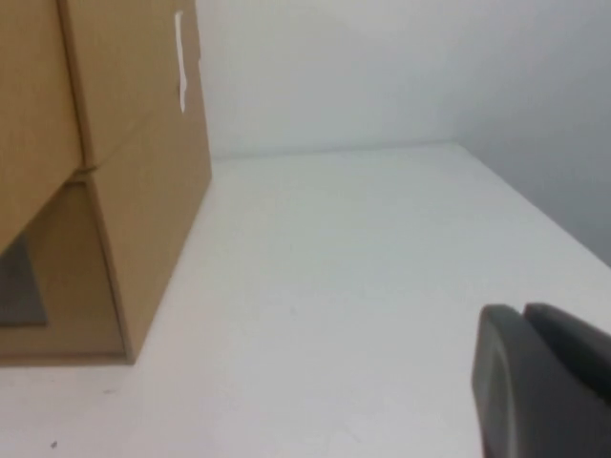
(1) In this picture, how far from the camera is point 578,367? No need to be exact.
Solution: Approximately 4 in.
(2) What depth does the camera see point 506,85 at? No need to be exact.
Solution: Approximately 27 in.
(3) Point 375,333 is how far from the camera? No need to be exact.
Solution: Approximately 15 in.
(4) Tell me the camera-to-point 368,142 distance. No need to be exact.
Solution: Approximately 28 in.
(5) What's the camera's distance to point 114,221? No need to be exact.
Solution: Approximately 13 in.
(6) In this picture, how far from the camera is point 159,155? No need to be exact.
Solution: Approximately 17 in.
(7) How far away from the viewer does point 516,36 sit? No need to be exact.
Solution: Approximately 26 in.
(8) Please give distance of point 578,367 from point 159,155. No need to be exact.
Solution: Approximately 15 in.
